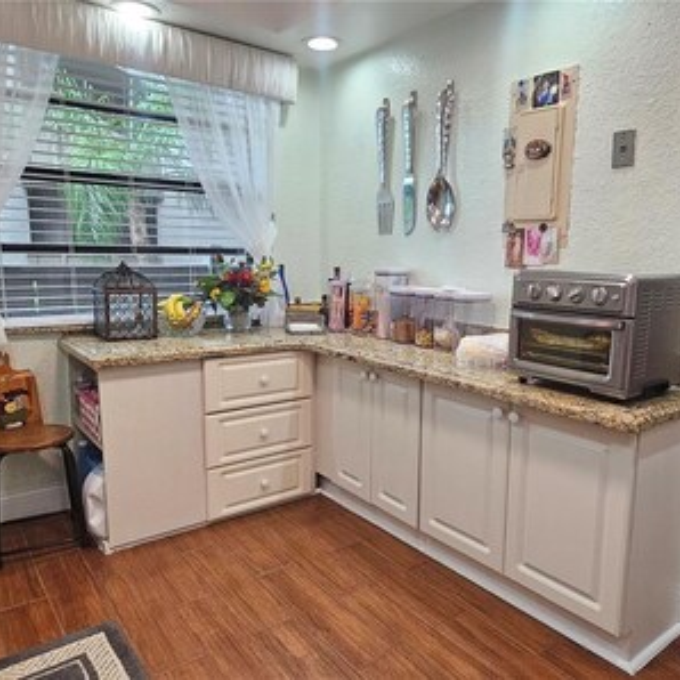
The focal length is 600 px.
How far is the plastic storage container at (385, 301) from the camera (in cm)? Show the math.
Opposite edges: (393, 267), (385, 339)
Physical span ≈ 34.8 cm
Span in the image = √((393 − 385)² + (339 − 267)²) = 72 px
Distance from the camera = focal length × physical span / span in the image = 600 × 34.8 / 72 = 290.0 cm
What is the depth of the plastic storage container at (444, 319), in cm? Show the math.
Opposite edges: (446, 287), (446, 350)
Physical span ≈ 28.1 cm
Span in the image = 350 − 287 = 63 px
Distance from the camera = focal length × physical span / span in the image = 600 × 28.1 / 63 = 267.6 cm
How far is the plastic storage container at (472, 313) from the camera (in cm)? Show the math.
Opposite edges: (474, 290), (474, 334)
Physical span ≈ 19.3 cm
Span in the image = 334 − 290 = 44 px
Distance from the camera = focal length × physical span / span in the image = 600 × 19.3 / 44 = 263.2 cm
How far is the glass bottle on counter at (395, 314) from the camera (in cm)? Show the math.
Opposite edges: (396, 285), (394, 342)
Physical span ≈ 26.6 cm
Span in the image = √((396 − 394)² + (342 − 285)²) = 57 px
Distance from the camera = focal length × physical span / span in the image = 600 × 26.6 / 57 = 280.0 cm
